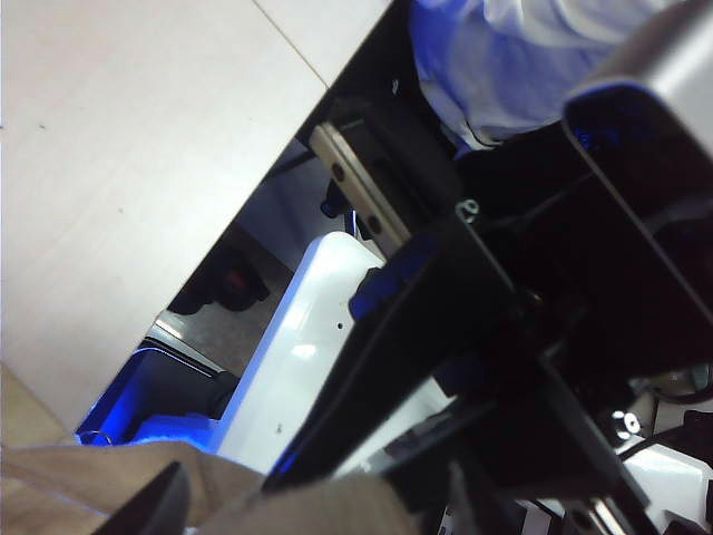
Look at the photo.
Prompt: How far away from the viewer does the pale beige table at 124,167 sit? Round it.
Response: Roughly 37 cm.

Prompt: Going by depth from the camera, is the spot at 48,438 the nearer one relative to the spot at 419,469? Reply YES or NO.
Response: NO

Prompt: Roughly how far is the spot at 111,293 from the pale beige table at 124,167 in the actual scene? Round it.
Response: I get 9 cm.

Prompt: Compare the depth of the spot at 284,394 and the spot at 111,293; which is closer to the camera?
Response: The spot at 111,293 is in front.

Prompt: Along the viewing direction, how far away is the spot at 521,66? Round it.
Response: Its depth is about 71 cm.

